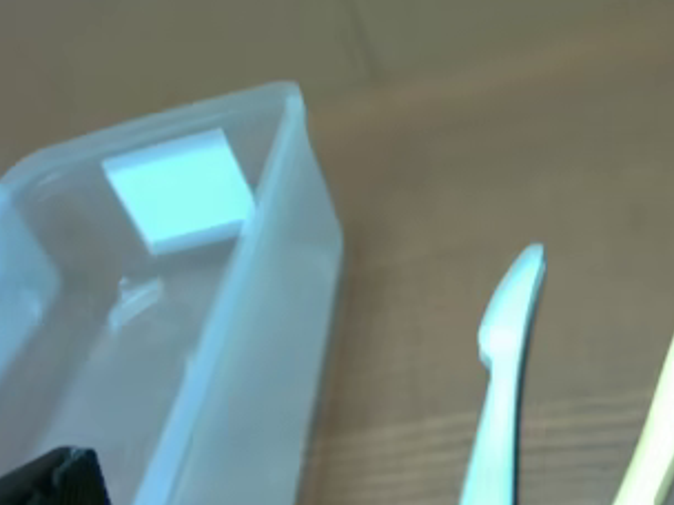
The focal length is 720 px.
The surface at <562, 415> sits 28.8 centimetres from the camera.
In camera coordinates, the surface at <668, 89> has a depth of 43.9 centimetres.
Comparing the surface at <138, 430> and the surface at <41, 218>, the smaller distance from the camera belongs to the surface at <138, 430>.
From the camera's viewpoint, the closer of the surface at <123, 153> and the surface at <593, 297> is the surface at <593, 297>.
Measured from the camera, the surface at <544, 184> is 41.2 centimetres away.
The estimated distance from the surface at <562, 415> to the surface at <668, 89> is 26.0 centimetres.
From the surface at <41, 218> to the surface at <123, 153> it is 7.2 centimetres.
